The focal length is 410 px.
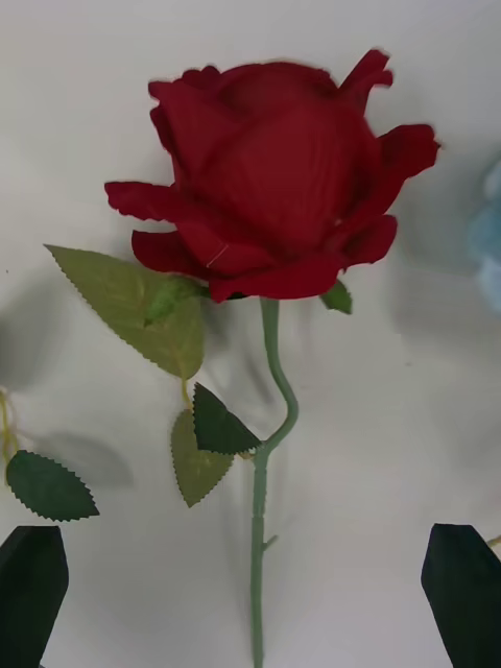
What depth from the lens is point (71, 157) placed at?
0.512 ft

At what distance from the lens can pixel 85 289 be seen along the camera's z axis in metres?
0.170

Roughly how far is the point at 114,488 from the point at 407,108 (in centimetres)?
21.5

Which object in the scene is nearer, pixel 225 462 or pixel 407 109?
pixel 407 109

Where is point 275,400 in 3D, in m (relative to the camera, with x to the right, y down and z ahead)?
(0.013, 0.031, 0.193)

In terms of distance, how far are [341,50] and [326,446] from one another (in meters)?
0.169

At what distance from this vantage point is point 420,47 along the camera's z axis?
14.9 cm

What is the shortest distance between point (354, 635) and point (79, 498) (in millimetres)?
190

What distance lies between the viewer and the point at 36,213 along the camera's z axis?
0.162m

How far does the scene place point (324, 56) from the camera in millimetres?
149

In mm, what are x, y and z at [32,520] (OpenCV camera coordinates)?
(-112, 97, 210)

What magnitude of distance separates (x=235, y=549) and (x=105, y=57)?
234 mm

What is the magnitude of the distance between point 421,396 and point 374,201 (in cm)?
12.2

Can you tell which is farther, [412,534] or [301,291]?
[412,534]

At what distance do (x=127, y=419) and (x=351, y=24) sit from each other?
0.607ft

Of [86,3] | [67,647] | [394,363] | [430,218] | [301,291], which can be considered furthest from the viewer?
[67,647]

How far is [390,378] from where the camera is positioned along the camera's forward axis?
192mm

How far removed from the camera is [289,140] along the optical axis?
0.303ft

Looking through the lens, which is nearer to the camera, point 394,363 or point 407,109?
point 407,109

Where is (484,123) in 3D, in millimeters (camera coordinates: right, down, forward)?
(92, -83, 158)

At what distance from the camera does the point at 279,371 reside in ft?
0.618

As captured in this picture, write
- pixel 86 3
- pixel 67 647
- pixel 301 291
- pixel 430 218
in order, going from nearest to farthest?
pixel 301 291 → pixel 86 3 → pixel 430 218 → pixel 67 647

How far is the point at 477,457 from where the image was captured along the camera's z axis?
20.9 centimetres
